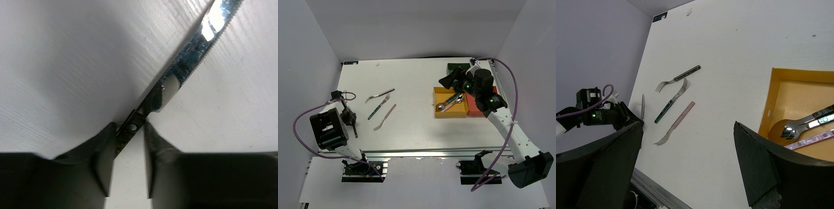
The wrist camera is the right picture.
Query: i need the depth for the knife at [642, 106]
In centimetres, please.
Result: 73.5 centimetres
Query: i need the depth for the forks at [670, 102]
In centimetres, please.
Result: 61.5 centimetres
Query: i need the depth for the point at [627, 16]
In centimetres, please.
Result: 80.6 centimetres
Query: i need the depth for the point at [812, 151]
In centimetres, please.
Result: 32.6 centimetres
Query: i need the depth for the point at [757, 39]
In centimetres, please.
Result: 45.8 centimetres
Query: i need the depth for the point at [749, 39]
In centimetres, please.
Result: 47.5 centimetres
